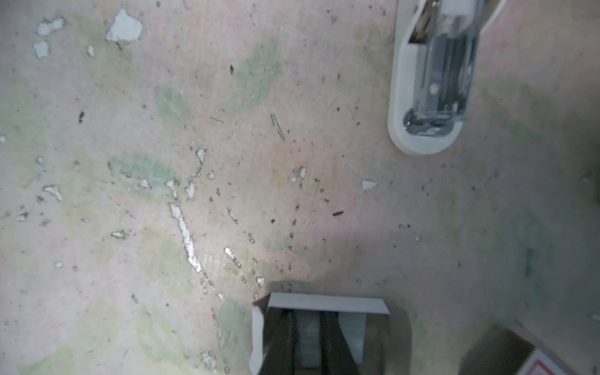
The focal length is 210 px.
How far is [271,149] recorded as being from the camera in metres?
0.095

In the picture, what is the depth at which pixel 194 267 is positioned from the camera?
10.0 centimetres

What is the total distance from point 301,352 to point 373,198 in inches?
2.67

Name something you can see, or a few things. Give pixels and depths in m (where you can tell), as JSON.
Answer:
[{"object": "pale tray", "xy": [321, 303], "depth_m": 0.092}, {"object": "white-and-red box", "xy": [545, 366]}]

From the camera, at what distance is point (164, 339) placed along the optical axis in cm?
10.3

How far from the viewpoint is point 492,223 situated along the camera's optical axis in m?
0.092

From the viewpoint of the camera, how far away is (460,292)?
0.095 metres

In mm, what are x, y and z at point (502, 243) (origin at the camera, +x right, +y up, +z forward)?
(86, -19, 92)

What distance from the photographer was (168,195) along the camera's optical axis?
9.9cm

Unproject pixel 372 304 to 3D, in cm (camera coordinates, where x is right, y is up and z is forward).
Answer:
(3.0, -4.5, 9.3)

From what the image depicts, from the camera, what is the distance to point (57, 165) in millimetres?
101

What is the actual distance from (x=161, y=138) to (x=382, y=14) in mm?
110

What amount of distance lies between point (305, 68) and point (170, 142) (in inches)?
2.71

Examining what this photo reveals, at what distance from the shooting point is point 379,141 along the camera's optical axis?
0.093 m
